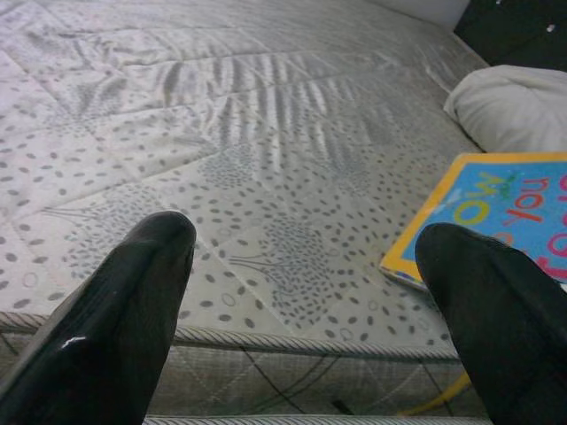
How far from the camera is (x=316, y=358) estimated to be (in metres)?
0.275

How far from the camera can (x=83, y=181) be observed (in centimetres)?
32.0

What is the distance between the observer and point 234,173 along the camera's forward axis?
1.279 feet

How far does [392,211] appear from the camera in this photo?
435mm

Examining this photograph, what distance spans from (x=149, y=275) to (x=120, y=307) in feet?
0.035

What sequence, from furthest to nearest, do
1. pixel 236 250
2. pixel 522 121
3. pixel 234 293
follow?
pixel 522 121 > pixel 236 250 > pixel 234 293

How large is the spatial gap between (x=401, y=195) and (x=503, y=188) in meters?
0.130

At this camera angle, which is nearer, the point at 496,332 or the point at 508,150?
the point at 496,332

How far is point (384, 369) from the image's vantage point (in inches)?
11.54

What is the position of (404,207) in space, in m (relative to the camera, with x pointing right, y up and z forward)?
(0.149, 0.004, 0.447)

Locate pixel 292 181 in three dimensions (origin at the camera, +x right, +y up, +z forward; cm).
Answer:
(0.8, 3.3, 41.1)

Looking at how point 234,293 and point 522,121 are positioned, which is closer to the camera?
point 234,293

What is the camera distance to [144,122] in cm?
40.4

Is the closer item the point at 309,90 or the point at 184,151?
the point at 184,151

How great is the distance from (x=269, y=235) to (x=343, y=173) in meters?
0.163

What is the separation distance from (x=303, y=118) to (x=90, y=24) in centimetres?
34.7

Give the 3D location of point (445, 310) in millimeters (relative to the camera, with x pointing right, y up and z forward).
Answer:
(40, -25, 89)

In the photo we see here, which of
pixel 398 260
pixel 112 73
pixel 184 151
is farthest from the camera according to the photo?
pixel 112 73

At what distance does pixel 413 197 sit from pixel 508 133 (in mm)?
280

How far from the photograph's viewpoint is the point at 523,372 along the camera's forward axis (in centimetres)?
6.3

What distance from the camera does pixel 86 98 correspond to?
40.4 centimetres

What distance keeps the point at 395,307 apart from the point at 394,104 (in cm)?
48.5

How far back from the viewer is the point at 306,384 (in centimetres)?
27.6
